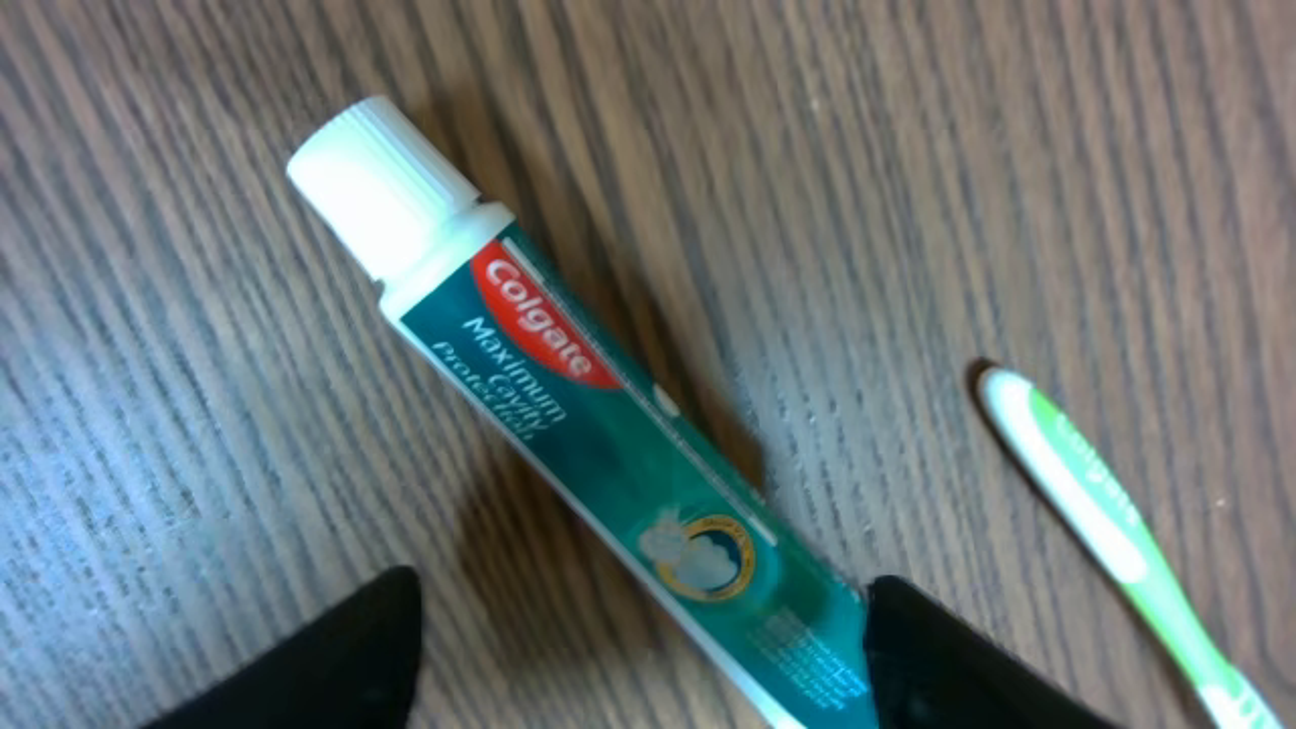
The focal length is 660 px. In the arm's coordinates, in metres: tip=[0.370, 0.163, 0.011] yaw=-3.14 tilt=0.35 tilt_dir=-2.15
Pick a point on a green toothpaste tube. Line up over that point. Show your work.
Green toothpaste tube: at (478, 304)
Going straight down, the gripper lands at: (633, 567)
Gap right in the picture ≈ -0.022 m
Gap up in the picture ≈ 0.043 m
Picture right, in the arm's axes = (cos(yaw), sin(yaw)) = (cos(-3.14), sin(-3.14)) = (-1.000, -0.002)
Picture up, in the arm's axes = (-sin(yaw), cos(yaw)) = (0.002, -1.000)
Move = gap right × picture right + gap up × picture up = -0.022 × (-1.000, -0.002) + 0.043 × (0.002, -1.000) = (0.022, -0.043) m
New position = tip + move = (0.370, 0.163) + (0.022, -0.043) = (0.392, 0.120) m
Distance to move = √(0.022² + (-0.043)²) = 0.048 m
Lined up already (within 0.02 m)? 0.048 ≥ 0.02, so no
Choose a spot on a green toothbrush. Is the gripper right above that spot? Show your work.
Green toothbrush: at (1060, 458)
Going straight down, the gripper lands at: (633, 567)
Gap right in the picture ≈ 0.089 m
Gap up in the picture ≈ 0.010 m
Picture right, in the arm's axes = (cos(yaw), sin(yaw)) = (cos(-3.14), sin(-3.14)) = (-1.000, -0.002)
Picture up, in the arm's axes = (-sin(yaw), cos(yaw)) = (0.002, -1.000)
Move = gap right × picture right + gap up × picture up = 0.089 × (-1.000, -0.002) + 0.010 × (0.002, -1.000) = (-0.089, -0.010) m
New position = tip + move = (0.370, 0.163) + (-0.089, -0.010) = (0.281, 0.153) m
Distance to move = √((-0.089)² + (-0.010)²) = 0.090 m
Lined up (within 0.02 m)? 0.090 ≥ 0.02, so no
